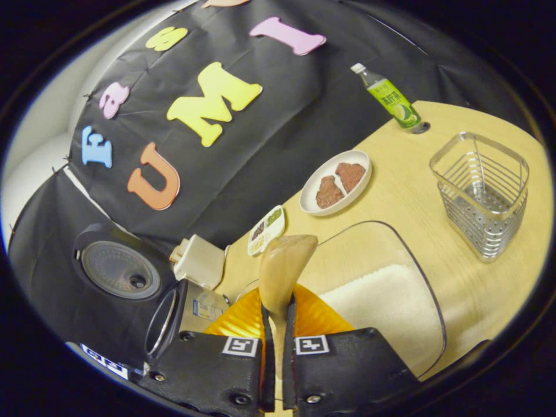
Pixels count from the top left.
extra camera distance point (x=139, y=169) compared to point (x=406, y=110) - 41.2 centimeters
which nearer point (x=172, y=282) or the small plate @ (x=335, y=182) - Point (x=172, y=282)
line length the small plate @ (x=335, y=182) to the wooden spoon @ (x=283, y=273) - 39.0 centimeters
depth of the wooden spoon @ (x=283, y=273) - 9.7 centimeters
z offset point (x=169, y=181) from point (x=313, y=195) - 23.1 centimeters
